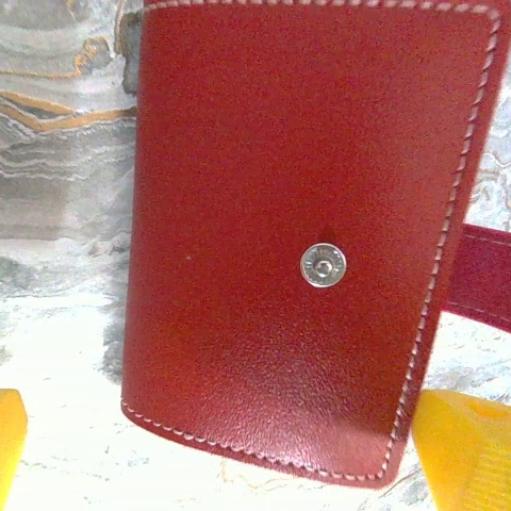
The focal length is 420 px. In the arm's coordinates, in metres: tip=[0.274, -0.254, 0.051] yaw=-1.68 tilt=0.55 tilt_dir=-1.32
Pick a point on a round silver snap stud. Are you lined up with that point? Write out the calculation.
Round silver snap stud: pixel (322, 263)
Spot straight below the gripper: (202, 396)
Error right in the image ≈ 0.019 m
Error up in the image ≈ 0.033 m
Image right, in the arm's axes = (cos(yaw), sin(yaw)) = (cos(-1.68), sin(-1.68)) = (-0.109, -0.994)
Image up, in the arm's axes = (-sin(yaw), cos(yaw)) = (0.994, -0.109)
Move = error right * image right + error up * image up = 0.019 * (-0.109, -0.994) + 0.033 * (0.994, -0.109) = (0.031, -0.022) m
New position = tip + move = (0.274, -0.254) + (0.031, -0.022) = (0.305, -0.276) m
Distance to move = sqrt(0.031^2 + (-0.022)^2) = 0.038 m
Lined up (within 0.02 m)? 0.038 >= 0.02, so no
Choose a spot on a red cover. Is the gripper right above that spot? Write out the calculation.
Red cover: pixel (303, 125)
Spot straight below the gripper: (202, 396)
Error right in the image ≈ 0.016 m
Error up in the image ≈ 0.061 m
Image right, in the arm's axes = (cos(yaw), sin(yaw)) = (cos(-1.68), sin(-1.68)) = (-0.109, -0.994)
Image up, in the arm's axes = (-sin(yaw), cos(yaw)) = (0.994, -0.109)
Move = error right * image right + error up * image up = 0.016 * (-0.109, -0.994) + 0.061 * (0.994, -0.109) = (0.059, -0.023) m
New position = tip + move = (0.274, -0.254) + (0.059, -0.023) = (0.333, -0.277) m
Distance to move = sqrt(0.059^2 + (-0.023)^2) = 0.063 m
Lined up (within 0.02 m)? 0.063 >= 0.02, so no
